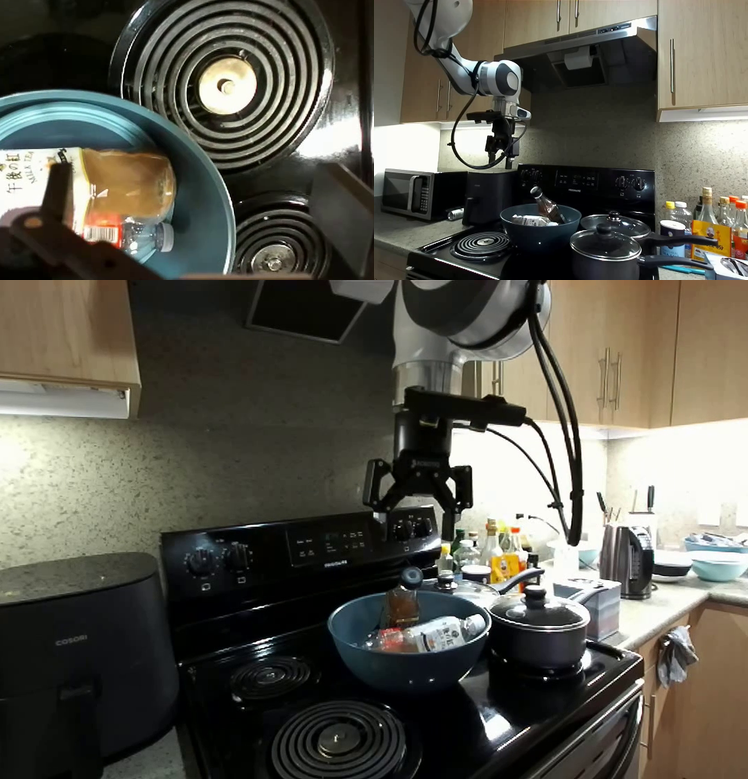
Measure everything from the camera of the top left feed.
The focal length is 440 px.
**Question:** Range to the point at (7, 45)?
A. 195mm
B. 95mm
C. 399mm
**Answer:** C.

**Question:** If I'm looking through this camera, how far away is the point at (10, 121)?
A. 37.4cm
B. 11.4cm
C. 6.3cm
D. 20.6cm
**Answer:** A.

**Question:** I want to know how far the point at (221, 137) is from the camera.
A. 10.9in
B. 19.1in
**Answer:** B.

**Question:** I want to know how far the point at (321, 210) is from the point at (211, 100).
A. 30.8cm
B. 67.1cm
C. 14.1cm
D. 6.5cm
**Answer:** A.

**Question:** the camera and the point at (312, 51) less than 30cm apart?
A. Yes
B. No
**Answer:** B.

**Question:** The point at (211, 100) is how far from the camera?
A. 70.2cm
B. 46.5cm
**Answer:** B.

